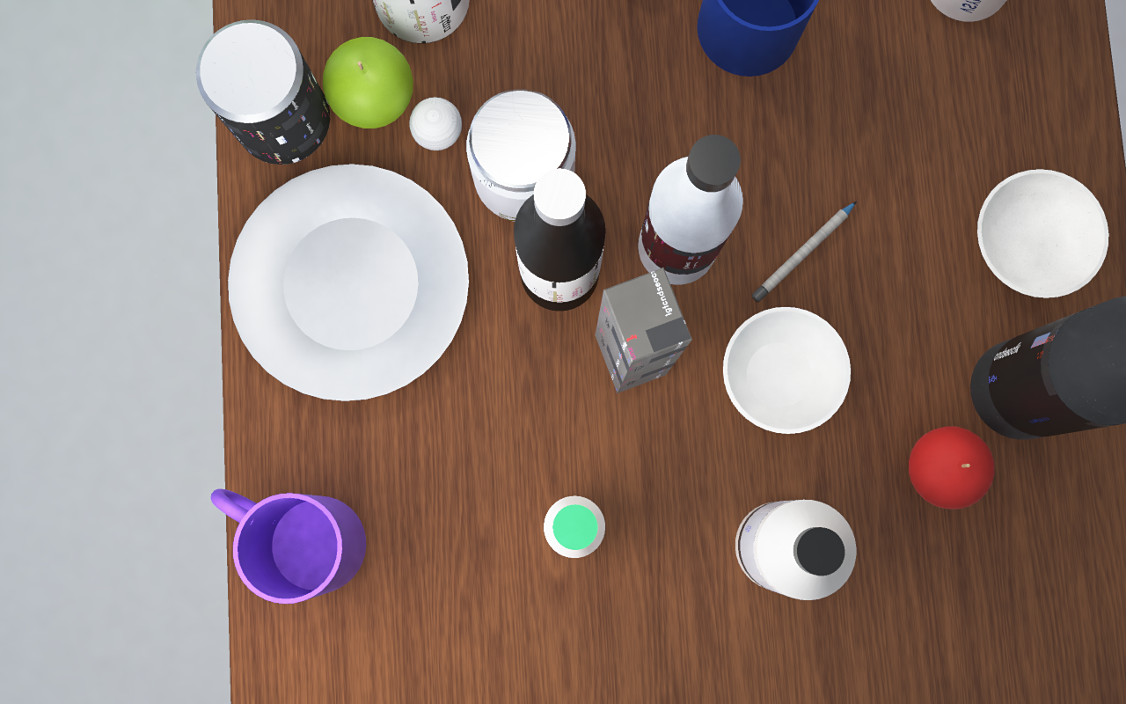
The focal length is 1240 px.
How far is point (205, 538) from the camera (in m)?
1.80
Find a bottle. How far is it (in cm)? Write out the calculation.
Pixel: (796, 548)
Edges: (795, 500), (795, 597)
Size in the image = 597 − 500 = 97 px
Real size ≈ 6.3 cm
Distance = focal length × real size / size in the image = 1240 × 6.3 / 97 = 80.5 cm
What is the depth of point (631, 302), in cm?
74.7
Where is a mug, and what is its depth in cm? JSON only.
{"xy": [294, 544], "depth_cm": 91.1}
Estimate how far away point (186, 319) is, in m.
1.85
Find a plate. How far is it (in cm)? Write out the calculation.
Pixel: (348, 282)
Edges: (263, 367), (433, 197)
Size in the image = √((433 − 263)² + (367 − 197)²) = 240 px
Real size ≈ 18.0 cm
Distance = focal length × real size / size in the image = 1240 × 18.0 / 240 = 93.0 cm
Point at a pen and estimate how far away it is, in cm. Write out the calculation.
Pixel: (802, 253)
Edges: (754, 299), (856, 201)
Size in the image = √((856 − 754)² + (299 − 201)²) = 141 px
Real size ≈ 11.0 cm
Distance = focal length × real size / size in the image = 1240 × 11.0 / 141 = 96.7 cm
